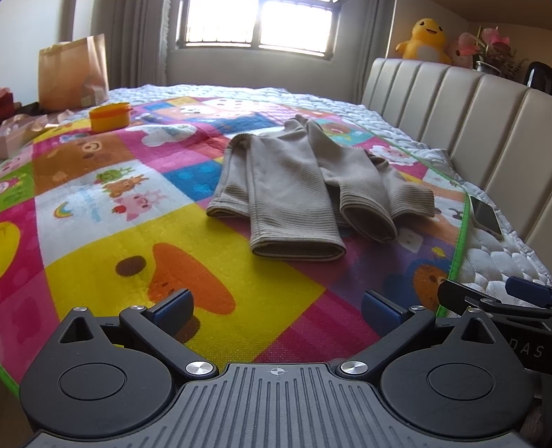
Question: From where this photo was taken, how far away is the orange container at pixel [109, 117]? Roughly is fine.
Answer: Around 52 centimeters.

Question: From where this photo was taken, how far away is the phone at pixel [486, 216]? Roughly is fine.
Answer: Around 41 centimeters.

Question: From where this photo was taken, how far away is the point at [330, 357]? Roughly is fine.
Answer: Around 16 centimeters.

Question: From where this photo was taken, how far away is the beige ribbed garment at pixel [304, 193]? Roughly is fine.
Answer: Around 32 centimeters.

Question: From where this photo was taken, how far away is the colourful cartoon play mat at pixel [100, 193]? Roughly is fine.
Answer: Around 29 centimeters.

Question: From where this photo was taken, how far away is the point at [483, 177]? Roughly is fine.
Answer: Around 50 centimeters.

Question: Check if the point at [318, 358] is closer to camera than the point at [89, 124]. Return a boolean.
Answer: true

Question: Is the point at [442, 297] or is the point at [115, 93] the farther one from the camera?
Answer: The point at [115, 93], by depth.

